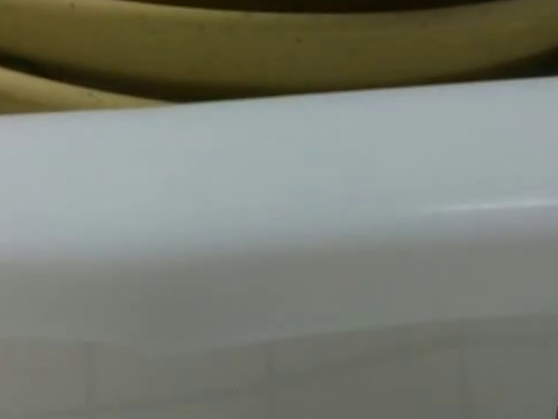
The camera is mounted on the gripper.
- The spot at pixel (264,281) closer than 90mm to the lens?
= no
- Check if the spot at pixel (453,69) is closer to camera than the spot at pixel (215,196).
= no
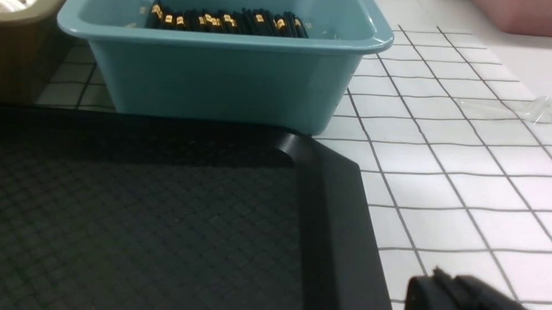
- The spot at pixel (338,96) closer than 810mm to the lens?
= yes
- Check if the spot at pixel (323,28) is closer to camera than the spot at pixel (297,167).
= no
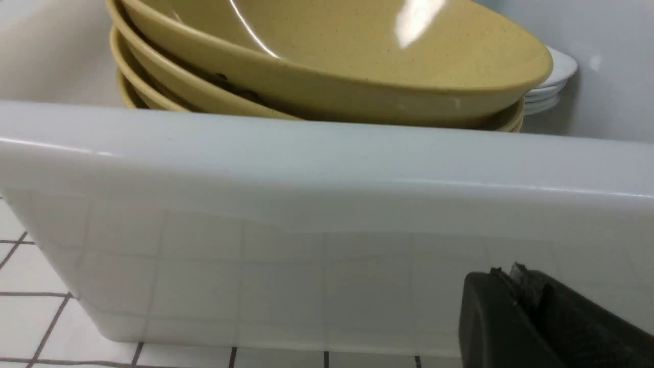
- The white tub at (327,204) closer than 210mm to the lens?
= yes
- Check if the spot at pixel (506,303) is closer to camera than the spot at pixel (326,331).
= yes
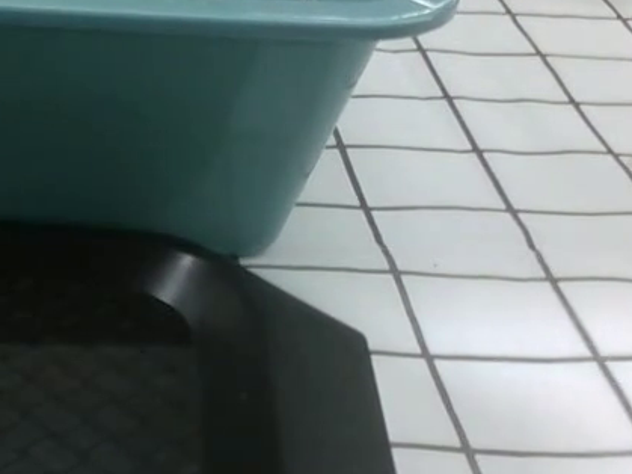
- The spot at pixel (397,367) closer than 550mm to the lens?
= yes
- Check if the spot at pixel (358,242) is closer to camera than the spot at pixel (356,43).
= no
